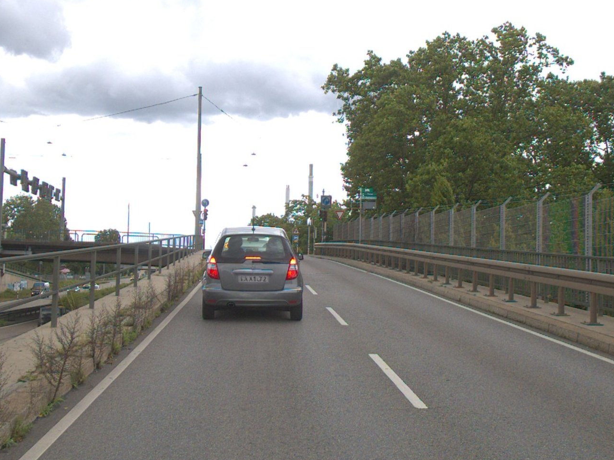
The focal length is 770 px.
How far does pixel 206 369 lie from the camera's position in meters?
8.72

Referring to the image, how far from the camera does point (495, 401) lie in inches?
288

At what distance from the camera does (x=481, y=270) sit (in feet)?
59.8

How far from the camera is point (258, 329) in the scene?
12.3m

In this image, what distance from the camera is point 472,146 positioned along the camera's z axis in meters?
41.3

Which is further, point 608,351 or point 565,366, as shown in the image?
point 608,351

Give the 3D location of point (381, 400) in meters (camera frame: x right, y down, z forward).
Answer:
(0.71, 1.54, 7.32)

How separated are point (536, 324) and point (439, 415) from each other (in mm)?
7206

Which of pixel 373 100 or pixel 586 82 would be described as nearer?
pixel 373 100

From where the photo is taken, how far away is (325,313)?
14961 mm

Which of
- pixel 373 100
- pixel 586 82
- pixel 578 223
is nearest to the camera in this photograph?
pixel 578 223

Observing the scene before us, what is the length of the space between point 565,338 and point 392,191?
1276 inches

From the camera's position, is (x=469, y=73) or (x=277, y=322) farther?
(x=469, y=73)

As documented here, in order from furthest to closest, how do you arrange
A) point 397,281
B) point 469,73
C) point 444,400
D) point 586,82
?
point 586,82, point 469,73, point 397,281, point 444,400

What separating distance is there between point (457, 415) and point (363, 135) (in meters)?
41.8

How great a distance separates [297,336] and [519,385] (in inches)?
161

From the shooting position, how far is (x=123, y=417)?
646 centimetres

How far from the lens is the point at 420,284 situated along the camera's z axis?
22.5 metres

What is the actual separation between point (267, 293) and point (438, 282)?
36.0 ft

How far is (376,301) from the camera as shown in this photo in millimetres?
17799

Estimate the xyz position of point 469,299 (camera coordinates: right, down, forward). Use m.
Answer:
(3.68, 1.50, 17.55)

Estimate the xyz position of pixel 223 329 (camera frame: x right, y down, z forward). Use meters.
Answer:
(-1.31, 1.50, 12.09)

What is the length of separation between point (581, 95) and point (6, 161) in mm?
49297
